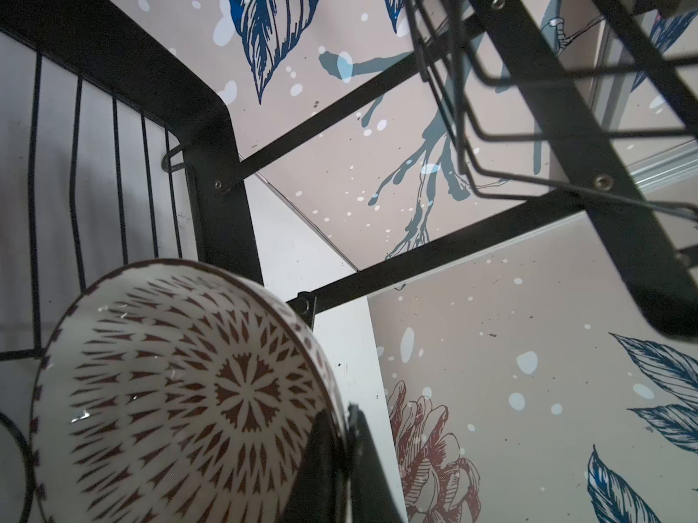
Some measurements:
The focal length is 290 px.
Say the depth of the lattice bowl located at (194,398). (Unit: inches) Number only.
5.2
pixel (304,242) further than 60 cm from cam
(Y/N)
N
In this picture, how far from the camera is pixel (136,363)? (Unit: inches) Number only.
4.8
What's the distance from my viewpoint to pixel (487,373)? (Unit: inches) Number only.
20.3
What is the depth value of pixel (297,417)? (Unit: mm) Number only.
123
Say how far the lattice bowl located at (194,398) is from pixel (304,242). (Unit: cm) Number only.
29.6
